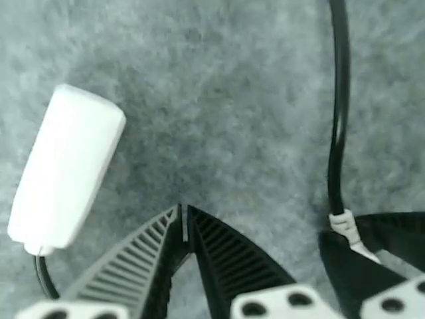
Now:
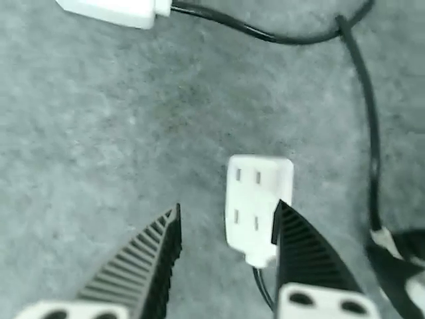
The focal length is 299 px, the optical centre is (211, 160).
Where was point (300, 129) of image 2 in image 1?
[240, 68]
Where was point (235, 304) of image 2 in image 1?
hidden
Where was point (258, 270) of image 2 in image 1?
hidden
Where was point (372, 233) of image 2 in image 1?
[331, 217]
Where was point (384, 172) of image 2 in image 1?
[353, 135]
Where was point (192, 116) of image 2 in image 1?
[76, 37]
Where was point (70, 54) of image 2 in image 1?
out of view
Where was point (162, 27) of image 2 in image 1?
out of view
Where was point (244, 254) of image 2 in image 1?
hidden
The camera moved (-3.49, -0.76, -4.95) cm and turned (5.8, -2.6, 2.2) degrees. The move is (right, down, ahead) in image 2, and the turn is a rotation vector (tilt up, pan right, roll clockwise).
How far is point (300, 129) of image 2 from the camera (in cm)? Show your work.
Match in image 1: (240, 68)
Lens distortion: small
With the camera's turn undone = (240, 68) rotated by (-5.8, 2.6, -2.2) degrees = (250, 99)
Shift in x = 250 - 300 = -50 px
Pixels from centre = 250 - 211 = 39 px
Depth = (focal length × move right - pixels from centre × move ahead) / shift = (299 × (-3.49) - 39 × (-4.95)) / (-50) = (-1043.51 - (-193.05)) / (-50) = -850.46 / (-50) = 17.0 cm
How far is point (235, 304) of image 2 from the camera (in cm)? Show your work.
Match in image 1: hidden, so can't triangulate
Depth ≈ 17.0 cm
